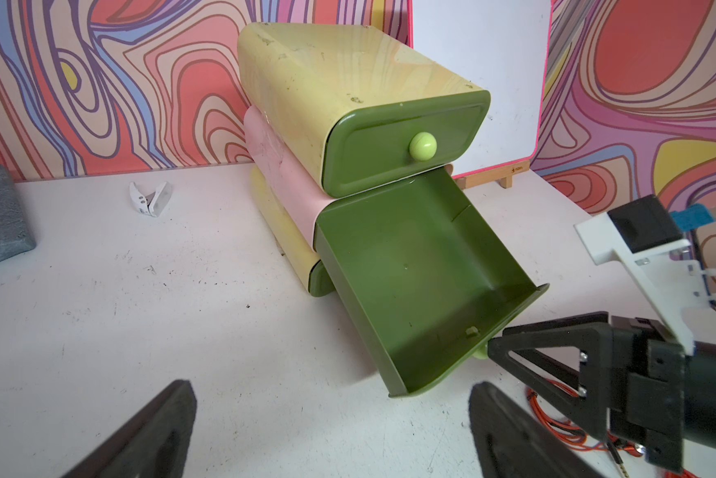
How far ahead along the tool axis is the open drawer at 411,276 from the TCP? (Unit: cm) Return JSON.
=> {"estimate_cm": 20.2}
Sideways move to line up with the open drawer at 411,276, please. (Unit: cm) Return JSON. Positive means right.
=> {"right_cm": 8.4}
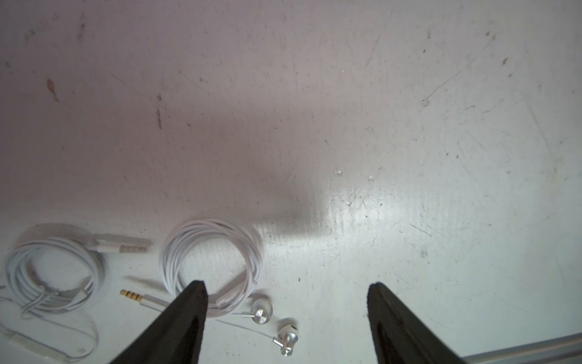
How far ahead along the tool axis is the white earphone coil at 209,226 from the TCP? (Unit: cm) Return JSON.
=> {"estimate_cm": 4.3}
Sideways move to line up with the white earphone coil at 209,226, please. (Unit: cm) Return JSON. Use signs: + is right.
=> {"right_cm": -5.4}
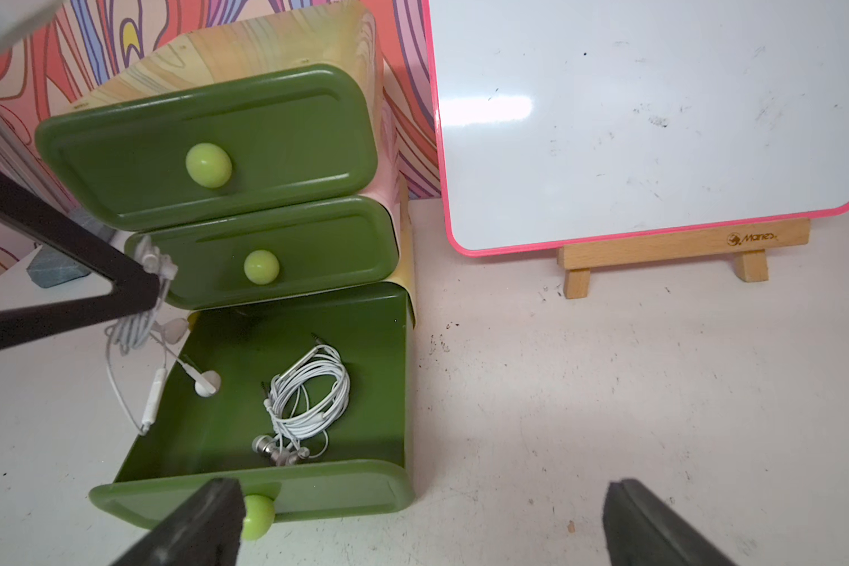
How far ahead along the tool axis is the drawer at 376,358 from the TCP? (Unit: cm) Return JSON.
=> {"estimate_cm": 22.1}
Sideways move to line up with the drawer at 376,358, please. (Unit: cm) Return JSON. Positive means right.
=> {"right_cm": -5.1}
